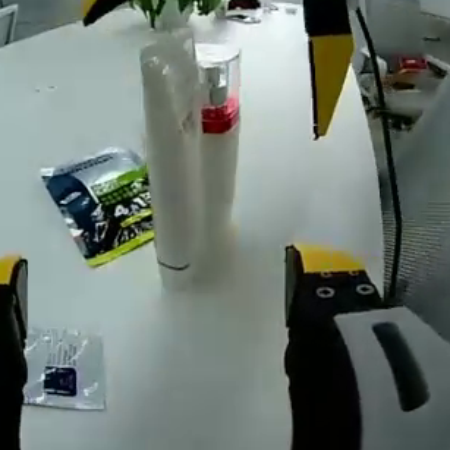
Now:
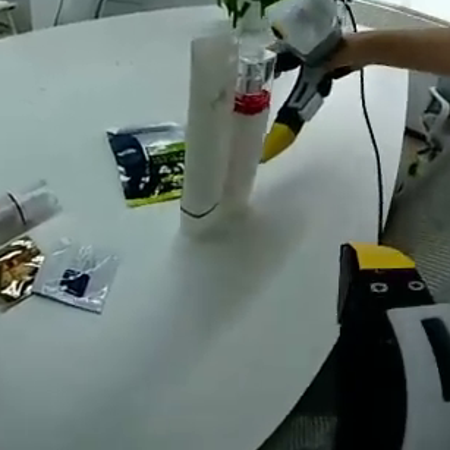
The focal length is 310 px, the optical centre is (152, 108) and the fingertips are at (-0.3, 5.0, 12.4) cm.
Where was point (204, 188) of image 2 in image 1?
[181, 233]
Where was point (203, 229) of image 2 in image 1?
[187, 282]
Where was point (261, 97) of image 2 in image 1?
[230, 108]
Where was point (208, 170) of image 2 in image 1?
[183, 211]
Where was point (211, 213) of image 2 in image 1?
[194, 261]
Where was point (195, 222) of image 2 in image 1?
[177, 275]
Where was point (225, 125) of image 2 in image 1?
[195, 151]
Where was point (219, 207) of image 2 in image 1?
[201, 252]
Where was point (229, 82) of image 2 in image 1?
[193, 97]
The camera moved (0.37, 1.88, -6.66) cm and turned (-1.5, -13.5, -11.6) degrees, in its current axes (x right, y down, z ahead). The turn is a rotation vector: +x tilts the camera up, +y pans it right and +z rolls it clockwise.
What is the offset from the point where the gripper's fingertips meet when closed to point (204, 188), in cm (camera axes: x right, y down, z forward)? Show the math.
Same point in image 1: (181, 233)
Lens distortion: too large to triangulate
Depth by eye ≈ 24.6 cm
Right of the camera ≈ 4.3 cm
Down from the camera ≈ 6.5 cm
Offset = (right, down, depth) - fingertips = (4.3, 6.5, 24.6) - (-0.3, 5.0, 12.4) = (4.6, 1.5, 12.2) cm
Would the fingertips close on that exact spot? no
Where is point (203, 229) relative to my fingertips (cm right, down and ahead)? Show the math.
Same point in image 1: (187, 282)
Lens distortion: too large to triangulate
Depth by eye ≈ 27.2 cm
Right of the camera ≈ 4.8 cm
Down from the camera ≈ 11.3 cm
Offset = (right, down, depth) - fingertips = (4.8, 11.3, 27.2) - (-0.3, 5.0, 12.4) = (5.1, 6.3, 14.8) cm
Would the fingertips close on that exact spot? no
